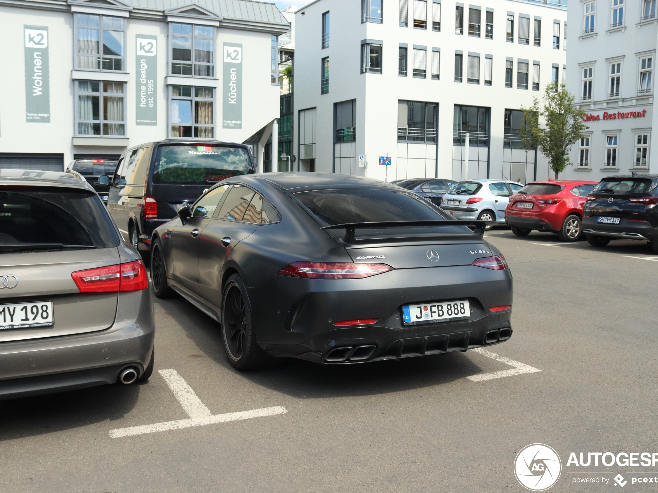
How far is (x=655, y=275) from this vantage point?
413 inches

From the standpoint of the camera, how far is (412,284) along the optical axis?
436 cm

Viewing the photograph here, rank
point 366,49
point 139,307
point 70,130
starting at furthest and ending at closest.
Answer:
point 366,49 → point 70,130 → point 139,307

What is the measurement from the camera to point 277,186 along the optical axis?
5314mm

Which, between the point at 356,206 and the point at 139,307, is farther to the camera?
the point at 356,206

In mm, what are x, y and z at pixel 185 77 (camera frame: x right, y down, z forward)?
(-7992, -9420, 36475)

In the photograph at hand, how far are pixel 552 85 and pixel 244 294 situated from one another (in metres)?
37.0

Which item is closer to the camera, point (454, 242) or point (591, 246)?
point (454, 242)

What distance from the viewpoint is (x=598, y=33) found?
37.5 m

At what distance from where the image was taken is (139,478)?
322 cm

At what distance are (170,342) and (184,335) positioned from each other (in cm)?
25

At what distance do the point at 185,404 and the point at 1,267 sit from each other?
147 centimetres

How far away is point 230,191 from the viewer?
6.02 m

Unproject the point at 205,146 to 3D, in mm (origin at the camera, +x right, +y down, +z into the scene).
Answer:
(-1873, -1522, 9925)

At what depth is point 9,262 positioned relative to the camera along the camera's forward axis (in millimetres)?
3538

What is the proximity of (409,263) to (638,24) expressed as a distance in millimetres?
36653

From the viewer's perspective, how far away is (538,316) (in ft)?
23.9

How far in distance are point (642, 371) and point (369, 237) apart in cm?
253

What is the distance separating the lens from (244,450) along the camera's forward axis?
3.57 meters

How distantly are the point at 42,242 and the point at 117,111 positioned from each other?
34.3m

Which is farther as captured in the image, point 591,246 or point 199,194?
point 591,246

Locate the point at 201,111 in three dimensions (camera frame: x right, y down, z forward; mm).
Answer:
(-7344, -7811, 37672)

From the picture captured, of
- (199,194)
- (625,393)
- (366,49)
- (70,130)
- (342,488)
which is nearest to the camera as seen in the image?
(342,488)
